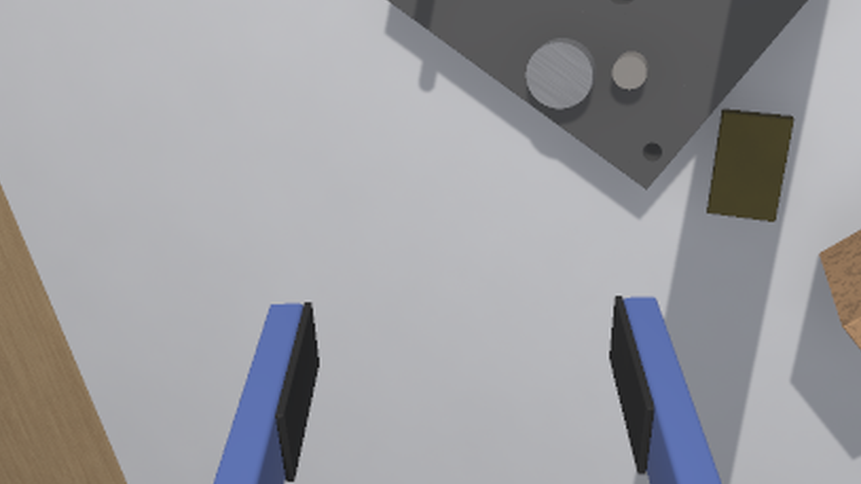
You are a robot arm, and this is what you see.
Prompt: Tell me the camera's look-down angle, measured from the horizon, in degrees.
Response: around 60°

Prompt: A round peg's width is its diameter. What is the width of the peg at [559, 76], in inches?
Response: around 1.4 inches

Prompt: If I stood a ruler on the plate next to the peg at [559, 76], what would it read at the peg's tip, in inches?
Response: around 0.5 inches

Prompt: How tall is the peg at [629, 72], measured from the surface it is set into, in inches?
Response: around 0.5 inches

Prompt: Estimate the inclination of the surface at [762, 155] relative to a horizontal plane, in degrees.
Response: around 0°

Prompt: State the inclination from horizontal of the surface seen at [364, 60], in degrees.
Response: around 0°

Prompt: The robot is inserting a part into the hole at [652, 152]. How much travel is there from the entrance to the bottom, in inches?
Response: around 0.8 inches

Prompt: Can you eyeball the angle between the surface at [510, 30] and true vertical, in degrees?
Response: around 90°

